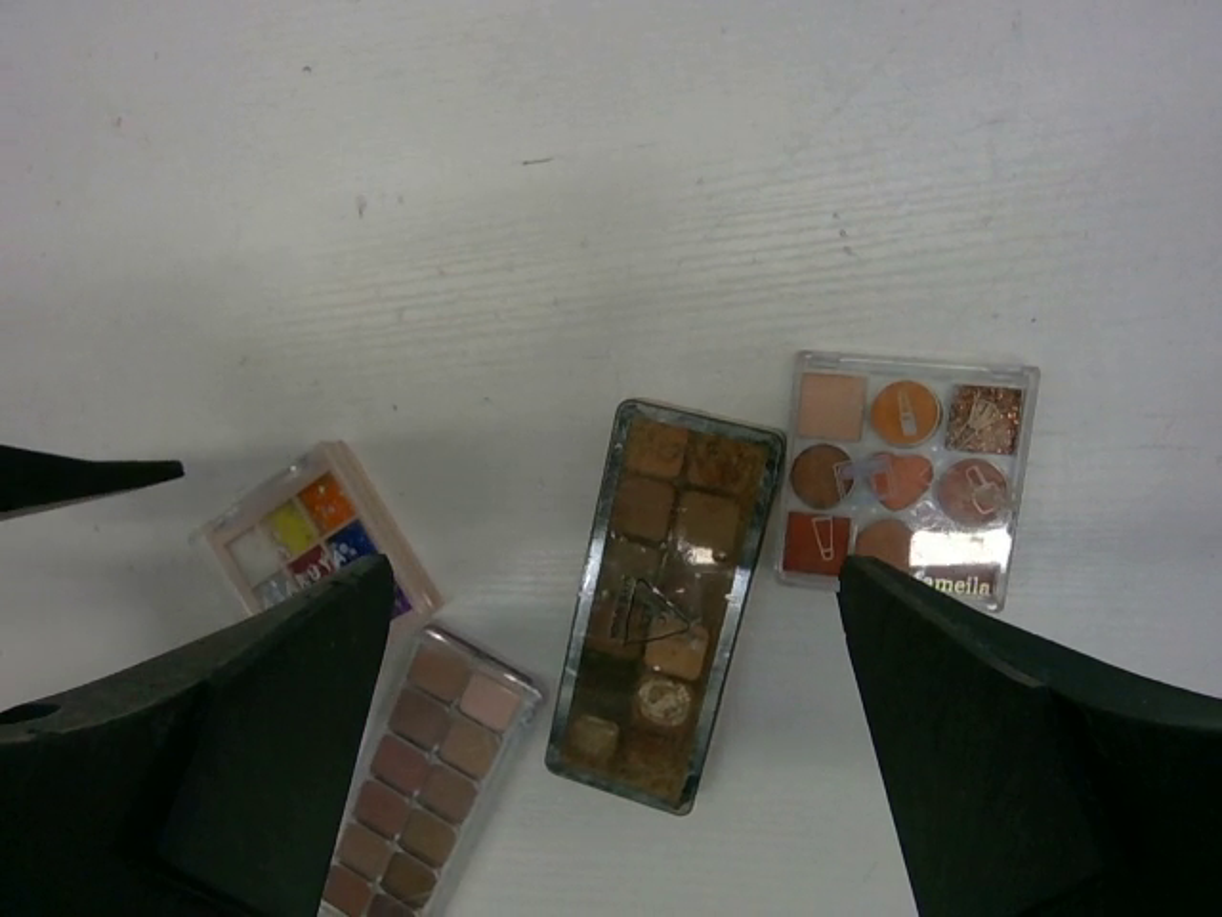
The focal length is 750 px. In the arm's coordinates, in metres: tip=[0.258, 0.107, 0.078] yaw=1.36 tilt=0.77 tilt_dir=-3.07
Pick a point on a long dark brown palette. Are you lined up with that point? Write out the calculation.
Long dark brown palette: pixel (667, 602)
Going straight down, the gripper lands at: (684, 510)
Error right in the image ≈ -0.005 m
Error up in the image ≈ -0.030 m
Image right, in the arm's axes = (cos(yaw), sin(yaw)) = (cos(1.36), sin(1.36)) = (0.209, 0.978)
Image up, in the arm's axes = (-sin(yaw), cos(yaw)) = (-0.978, 0.209)
Move = error right × image right + error up × image up = -0.005 × (0.209, 0.978) + (-0.030) × (-0.978, 0.209) = (0.028, -0.011) m
Goal = tip + move = (0.258, 0.107) + (0.028, -0.011) = (0.286, 0.096) m
Length of the move = √(0.028² + (-0.011)²) = 0.030 m
Lined up (within 0.02 m)? 0.030 ≥ 0.02, so no
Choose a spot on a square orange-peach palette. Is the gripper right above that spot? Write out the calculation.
Square orange-peach palette: pixel (907, 480)
Going straight down, the gripper lands at: (684, 510)
Error right in the image ≈ 0.065 m
Error up in the image ≈ 0.011 m
Image right, in the arm's axes = (cos(yaw), sin(yaw)) = (cos(1.36), sin(1.36)) = (0.209, 0.978)
Image up, in the arm's axes = (-sin(yaw), cos(yaw)) = (-0.978, 0.209)
Move = error right × image right + error up × image up = 0.065 × (0.209, 0.978) + 0.011 × (-0.978, 0.209) = (0.003, 0.066) m
Goal = tip + move = (0.258, 0.107) + (0.003, 0.066) = (0.261, 0.173) m
Length of the move = √(0.003² + 0.066²) = 0.066 m
Lined up (within 0.02 m)? 0.066 ≥ 0.02, so no
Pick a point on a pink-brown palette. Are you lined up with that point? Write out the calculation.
Pink-brown palette: pixel (430, 767)
Going straight down, the gripper lands at: (684, 510)
Error right in the image ≈ -0.093 m
Error up in the image ≈ -0.098 m
Image right, in the arm's axes = (cos(yaw), sin(yaw)) = (cos(1.36), sin(1.36)) = (0.209, 0.978)
Image up, in the arm's axes = (-sin(yaw), cos(yaw)) = (-0.978, 0.209)
Move = error right × image right + error up × image up = -0.093 × (0.209, 0.978) + (-0.098) × (-0.978, 0.209) = (0.076, -0.111) m
Goal = tip + move = (0.258, 0.107) + (0.076, -0.111) = (0.334, -0.004) m
Length of the move = √(0.076² + (-0.111)²) = 0.135 m
Lined up (within 0.02 m)? 0.135 ≥ 0.02, so no
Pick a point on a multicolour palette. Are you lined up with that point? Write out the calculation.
Multicolour palette: pixel (308, 537)
Going straight down, the gripper lands at: (684, 510)
Error right in the image ≈ -0.137 m
Error up in the image ≈ -0.016 m
Image right, in the arm's axes = (cos(yaw), sin(yaw)) = (cos(1.36), sin(1.36)) = (0.209, 0.978)
Image up, in the arm's axes = (-sin(yaw), cos(yaw)) = (-0.978, 0.209)
Move = error right × image right + error up × image up = -0.137 × (0.209, 0.978) + (-0.016) × (-0.978, 0.209) = (-0.013, -0.137) m
Goal = tip + move = (0.258, 0.107) + (-0.013, -0.137) = (0.245, -0.030) m
Length of the move = √((-0.013)² + (-0.137)²) = 0.138 m
Lined up (within 0.02 m)? 0.138 ≥ 0.02, so no
